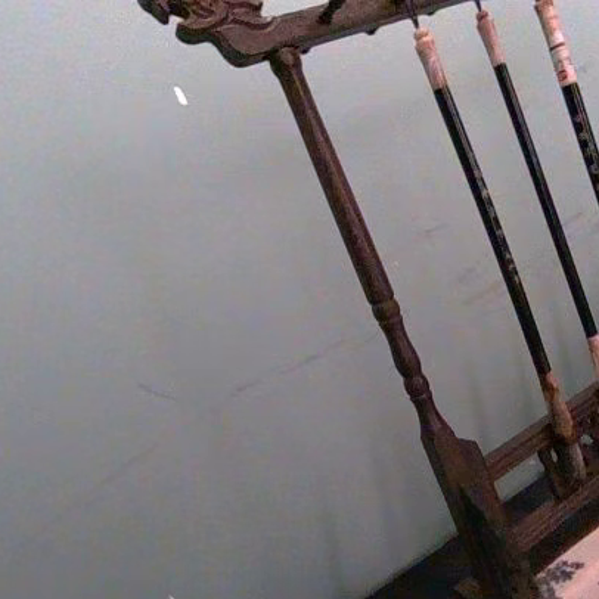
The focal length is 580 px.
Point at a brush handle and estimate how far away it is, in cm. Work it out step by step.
Location: (425, 40)
Edges: (419, 28), (546, 375)
Size in the image = √((546 - 419)² + (375 - 28)²) = 370 px
Physical size ≈ 16.8 cm
Distance from the camera = focal length × physical size / size in the image = 580 × 16.8 / 370 = 26.3 cm
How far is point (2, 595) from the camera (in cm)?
35.0
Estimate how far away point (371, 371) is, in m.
0.408
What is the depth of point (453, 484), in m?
0.241
